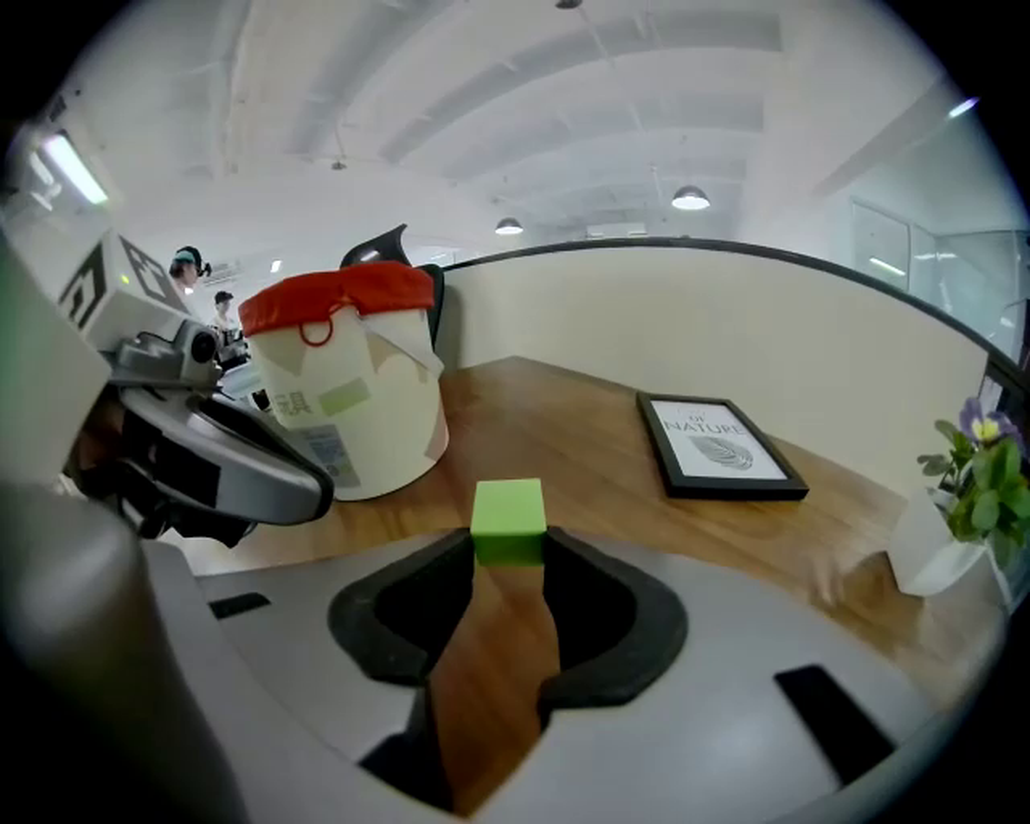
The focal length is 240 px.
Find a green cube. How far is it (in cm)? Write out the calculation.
Position in the image: (509, 517)
Opposite edges: (470, 523), (546, 523)
Apparent span = 546 - 470 = 76 px
Physical span ≈ 3.3 cm
Depth = focal length × physical span / apparent span = 240 × 3.3 / 76 = 10.4 cm
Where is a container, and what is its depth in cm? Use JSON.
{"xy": [346, 403], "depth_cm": 16.6}
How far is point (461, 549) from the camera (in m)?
0.085
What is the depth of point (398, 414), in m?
0.201
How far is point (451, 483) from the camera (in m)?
0.221
